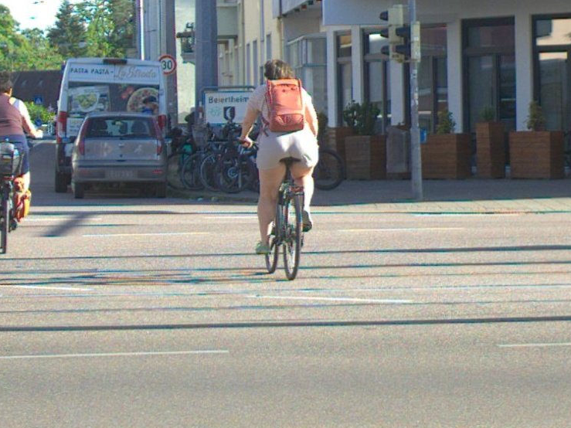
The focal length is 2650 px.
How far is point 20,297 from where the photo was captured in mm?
19579

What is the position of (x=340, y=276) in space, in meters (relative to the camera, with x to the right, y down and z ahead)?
(0.44, 0.49, 21.15)

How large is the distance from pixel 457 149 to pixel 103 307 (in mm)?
29865

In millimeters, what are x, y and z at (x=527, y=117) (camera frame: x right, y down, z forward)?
(4698, -1861, 51412)

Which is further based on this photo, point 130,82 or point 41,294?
point 130,82

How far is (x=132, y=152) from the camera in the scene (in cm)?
4436

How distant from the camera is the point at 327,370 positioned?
1429cm

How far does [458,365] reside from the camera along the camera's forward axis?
569 inches

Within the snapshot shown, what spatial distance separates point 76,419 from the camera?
12277mm

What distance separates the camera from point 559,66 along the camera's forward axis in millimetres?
50211

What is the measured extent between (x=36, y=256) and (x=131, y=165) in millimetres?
19571

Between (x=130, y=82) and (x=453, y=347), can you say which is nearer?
(x=453, y=347)

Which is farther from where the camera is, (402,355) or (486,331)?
(486,331)

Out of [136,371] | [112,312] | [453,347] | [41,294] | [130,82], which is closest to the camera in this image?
[136,371]

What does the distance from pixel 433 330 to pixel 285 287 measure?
375cm

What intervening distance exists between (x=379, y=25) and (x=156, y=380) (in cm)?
4252

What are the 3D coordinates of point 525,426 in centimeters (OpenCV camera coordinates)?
(107, 94, 1186)

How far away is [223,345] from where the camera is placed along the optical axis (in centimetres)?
1557

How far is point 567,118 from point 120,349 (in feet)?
102

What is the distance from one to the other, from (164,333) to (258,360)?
1.84 m

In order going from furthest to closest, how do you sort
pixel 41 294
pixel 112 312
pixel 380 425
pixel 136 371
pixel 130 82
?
pixel 130 82 > pixel 41 294 > pixel 112 312 > pixel 136 371 > pixel 380 425

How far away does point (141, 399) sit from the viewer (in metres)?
13.0

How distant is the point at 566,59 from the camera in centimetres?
5023
